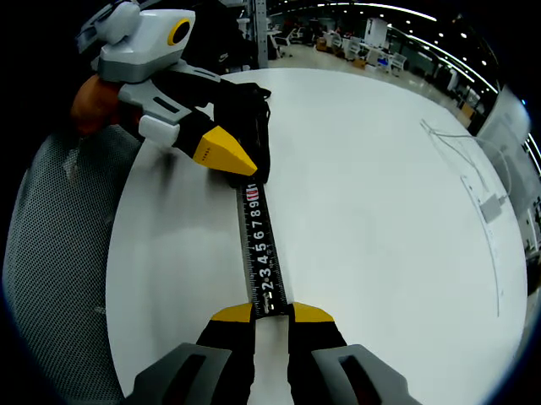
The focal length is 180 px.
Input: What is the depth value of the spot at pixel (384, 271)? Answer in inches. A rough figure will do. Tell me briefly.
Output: It's about 5 inches away.
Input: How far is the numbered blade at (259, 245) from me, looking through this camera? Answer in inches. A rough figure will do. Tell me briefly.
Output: Depth: 5 inches.
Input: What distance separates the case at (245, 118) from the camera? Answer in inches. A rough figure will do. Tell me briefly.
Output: It's about 6 inches away.
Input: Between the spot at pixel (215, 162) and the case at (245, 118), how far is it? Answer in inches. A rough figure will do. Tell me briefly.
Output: Around 2 inches, point to point.
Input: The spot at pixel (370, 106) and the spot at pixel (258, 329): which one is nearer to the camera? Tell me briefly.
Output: It's the spot at pixel (258, 329).
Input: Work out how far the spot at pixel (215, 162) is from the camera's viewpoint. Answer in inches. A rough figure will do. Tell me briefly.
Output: 5 inches.
